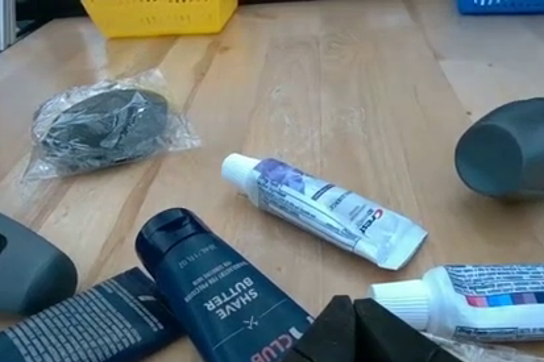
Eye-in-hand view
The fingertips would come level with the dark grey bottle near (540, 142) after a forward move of 0.083 m.
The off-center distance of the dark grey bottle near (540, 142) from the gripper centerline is 0.085 m to the right.
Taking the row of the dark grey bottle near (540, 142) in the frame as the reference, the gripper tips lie below it.
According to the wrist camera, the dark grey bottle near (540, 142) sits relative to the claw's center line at 0.032 m up.
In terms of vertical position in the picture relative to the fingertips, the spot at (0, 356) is further down.
